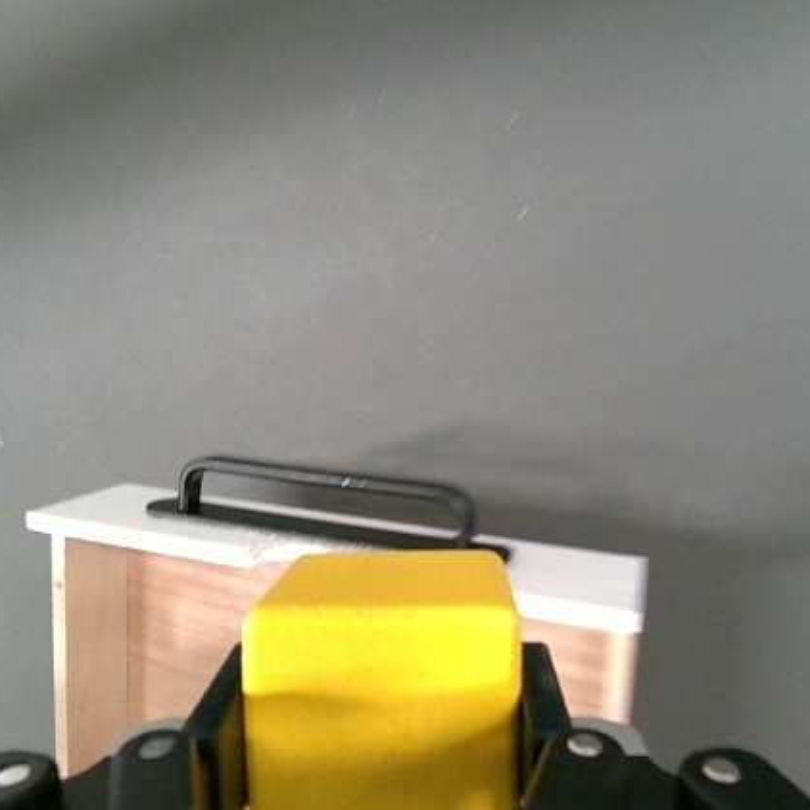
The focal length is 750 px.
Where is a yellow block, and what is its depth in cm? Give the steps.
Pixel: (382, 657)
Edges: (246, 714), (515, 714)
Span in the image = 515 − 246 = 269 px
Actual span ≈ 4.8 cm
Depth = focal length × actual span ÷ span in the image = 750 × 4.8 ÷ 269 = 13.4 cm
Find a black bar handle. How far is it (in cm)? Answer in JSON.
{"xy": [442, 494], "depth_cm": 45.7}
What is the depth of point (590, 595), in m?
0.355
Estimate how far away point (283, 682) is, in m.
0.131
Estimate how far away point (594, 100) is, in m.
0.436
